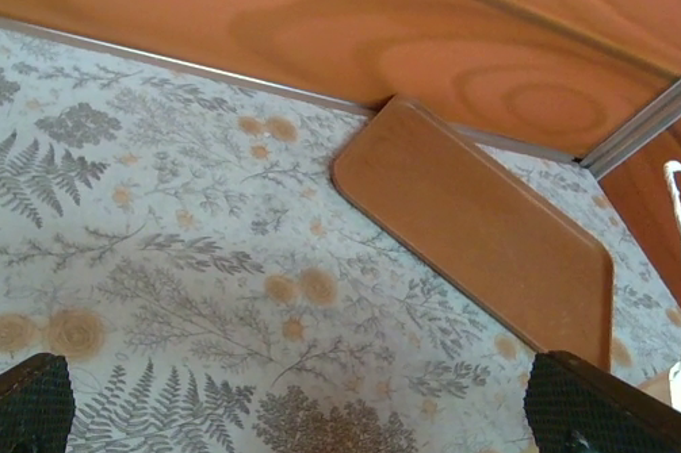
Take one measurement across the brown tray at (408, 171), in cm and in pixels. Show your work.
True size ≈ 38.6 cm
Edge pixels: (358, 133), (610, 328)
Size in pixels = sqrt((610 - 358)^2 + (328 - 133)^2) = 319 px
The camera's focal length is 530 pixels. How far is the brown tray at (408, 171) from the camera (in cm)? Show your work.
Distance from the camera = focal length * true size / size in pixels = 530 * 38.6 / 319 = 64.1 cm
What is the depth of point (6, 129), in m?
0.45
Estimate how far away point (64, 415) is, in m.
0.09
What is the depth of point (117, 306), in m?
0.39
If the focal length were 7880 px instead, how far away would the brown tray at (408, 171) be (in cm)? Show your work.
Distance from the camera = focal length * true size / size in pixels = 7880 * 38.6 / 319 = 953.5 cm
